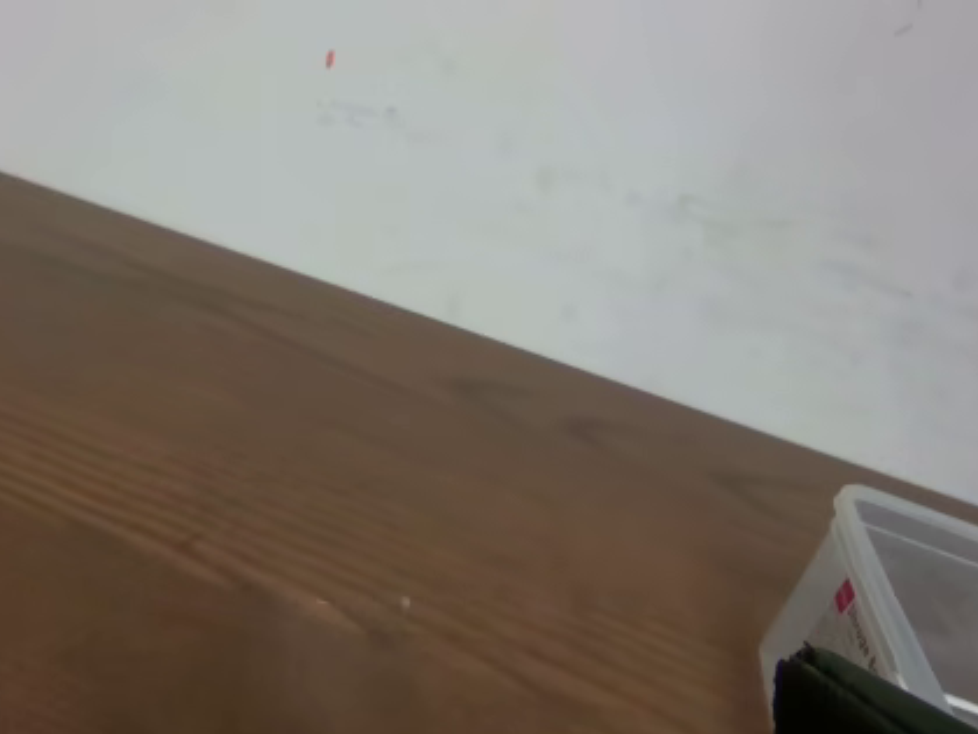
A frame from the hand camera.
Determine if the end effector, advanced 10 cm along its pointing direction, would still be short of the container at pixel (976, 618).
yes
How far to the left or right of where the gripper is pointing is the container? A rough figure will do.
right 28 cm
